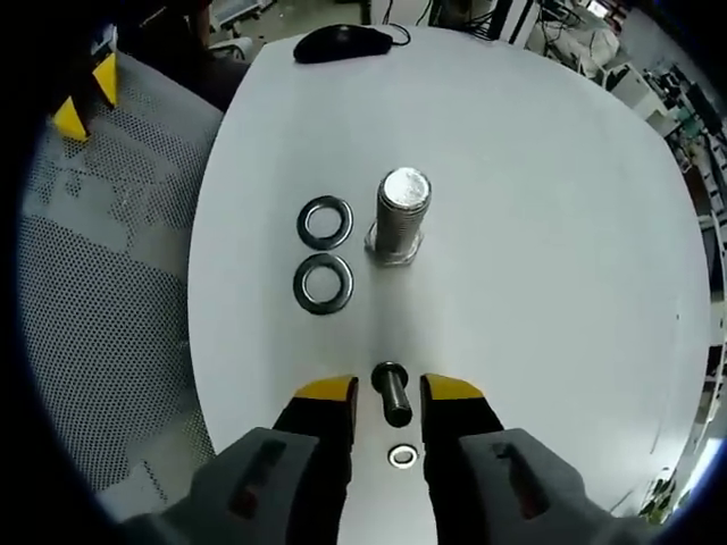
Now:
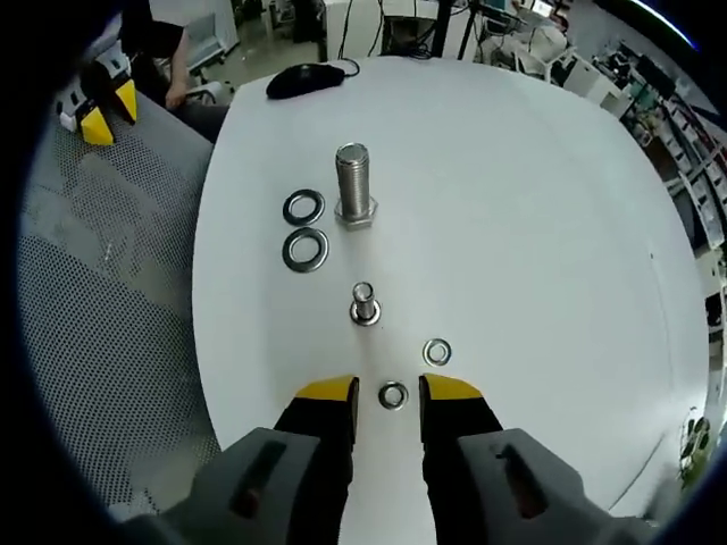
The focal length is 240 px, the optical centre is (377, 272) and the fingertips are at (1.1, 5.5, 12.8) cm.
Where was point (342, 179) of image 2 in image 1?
[384, 217]
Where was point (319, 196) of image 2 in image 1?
[346, 209]
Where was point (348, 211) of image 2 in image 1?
[384, 248]
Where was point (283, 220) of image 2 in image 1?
[297, 237]
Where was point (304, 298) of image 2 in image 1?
[315, 329]
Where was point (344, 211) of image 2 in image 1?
[379, 247]
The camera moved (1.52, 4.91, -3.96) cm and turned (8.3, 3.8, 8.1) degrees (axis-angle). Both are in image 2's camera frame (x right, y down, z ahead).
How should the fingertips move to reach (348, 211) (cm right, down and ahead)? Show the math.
In image 1: (384, 248)
Lens distortion: small
Corrected for the turn = (384, 248) rotated by (-8.3, -3.8, -8.1) degrees = (367, 283)
Shift in y = 283 - 211 = 72 px
Pixels from centre = 283 - 272 = 11 px
Depth = (focal length · move down - pixels from centre · move ahead) / shift = (240 · 4.91 - 11 · (-3.96)) / 72 = (1178.4 - (-43.56)) / 72 = 1221.96 / 72 = 17.0 cm
Right of the camera = (x - centre x) · depth / focal length = (348 - 377) · 17.0 / 240 = -2.1 cm
Down from the camera = (y - centre y) · depth / focal length = (211 - 272) · 17.0 / 240 = -4.3 cm
From the fingertips = (right, down, depth) - fingertips = (-2.1, -4.3, 17.0) - (1.1, 5.5, 12.8) = (-3.2, -9.8, 4.2) cm
Would closing now pinch that exact spot? no
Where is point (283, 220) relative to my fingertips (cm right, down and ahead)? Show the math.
In image 1: (297, 237)
Lens distortion: small
Corrected for the turn = (297, 237) rotated by (-8.3, -3.8, -8.1) degrees = (278, 284)
Shift in y = 284 - 220 = 64 px
Pixels from centre = 284 - 272 = 12 px
Depth = (focal length · move down - pixels from centre · move ahead) / shift = (240 · 4.91 - 12 · (-3.96)) / 64 = (1178.4 - (-47.52)) / 64 = 1225.92 / 64 = 19.2 cm
Right of the camera ≈ -8.1 cm
Down from the camera ≈ -4.4 cm
From the fingertips = (right, down, depth) - fingertips = (-8.1, -4.4, 19.2) - (1.1, 5.5, 12.8) = (-9.2, -9.9, 6.4) cm
Would closing now pinch that exact spot? no
